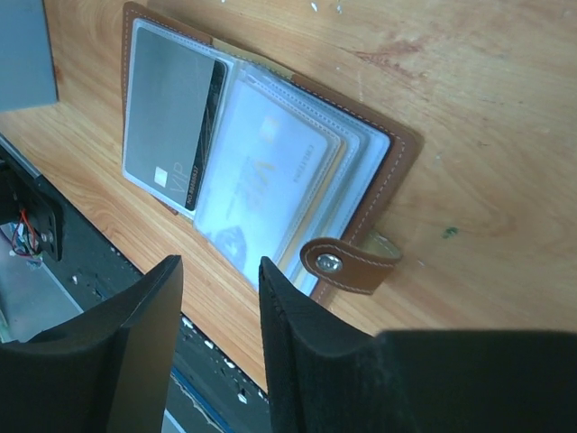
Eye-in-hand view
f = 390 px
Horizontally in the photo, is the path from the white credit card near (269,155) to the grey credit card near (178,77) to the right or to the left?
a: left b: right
a: left
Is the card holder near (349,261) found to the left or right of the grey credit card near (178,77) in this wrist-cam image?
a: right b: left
a: right
